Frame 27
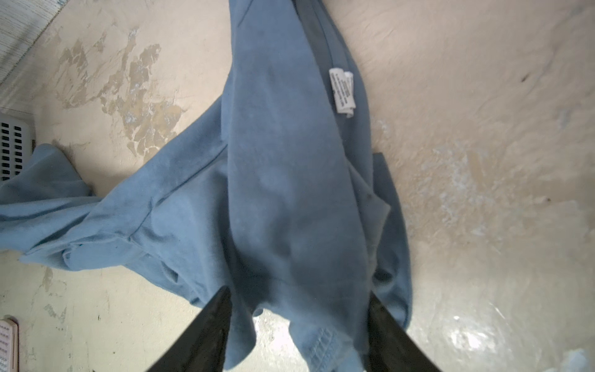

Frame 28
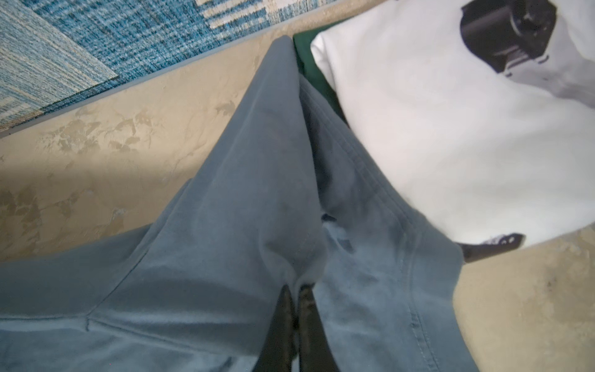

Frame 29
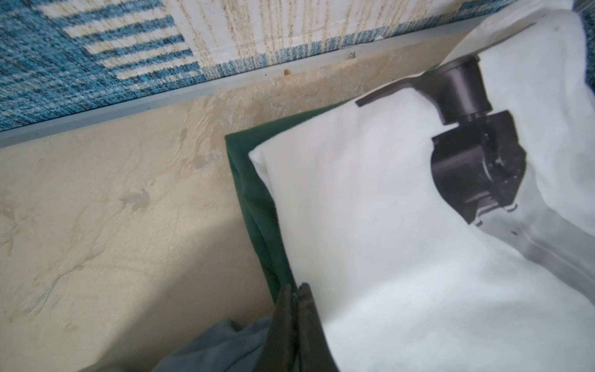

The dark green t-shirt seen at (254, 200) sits 0.137 metres from the camera.
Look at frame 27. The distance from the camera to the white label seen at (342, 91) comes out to 0.132 metres.
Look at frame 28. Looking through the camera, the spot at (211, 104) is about 0.235 metres away.
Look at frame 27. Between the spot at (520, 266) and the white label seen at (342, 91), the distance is 0.135 metres.
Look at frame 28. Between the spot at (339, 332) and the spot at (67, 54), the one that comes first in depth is the spot at (339, 332).
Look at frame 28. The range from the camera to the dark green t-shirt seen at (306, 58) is 0.178 metres.
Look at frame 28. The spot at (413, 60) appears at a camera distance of 0.151 metres.
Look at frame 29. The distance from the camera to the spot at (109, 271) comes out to 0.159 metres.
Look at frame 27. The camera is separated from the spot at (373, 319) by 0.076 metres.
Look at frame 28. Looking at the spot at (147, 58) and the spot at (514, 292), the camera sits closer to the spot at (514, 292).
